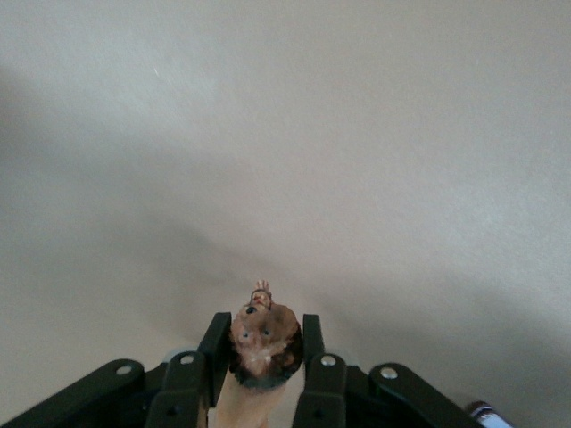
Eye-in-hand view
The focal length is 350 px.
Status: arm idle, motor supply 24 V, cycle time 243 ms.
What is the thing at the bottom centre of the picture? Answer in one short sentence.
It looks like a small figurine or doll with a pinkish-tan head and a dark band below it.
More than 70mm between the camera and pixel (275,392)? (Y/N)
Y
How much distance separates the camera from the spot at pixel (265,345), in mm? No need to be exact.
136mm
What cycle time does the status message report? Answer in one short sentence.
The reported cycle time is 243 ms.
What depth would a depth sensor at the camera report for pixel (256,251), in mm? No need to be exact.
273mm
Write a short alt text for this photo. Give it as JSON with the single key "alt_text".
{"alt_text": "A black robot gripper around a small pinkish-tan figure, against a plain pale grey surface with soft shadows."}
Distance between pixel (149,197) and the spot at pixel (265,345) please
Give it in mm. No need to be exact.
187mm
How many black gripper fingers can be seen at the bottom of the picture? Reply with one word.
Two
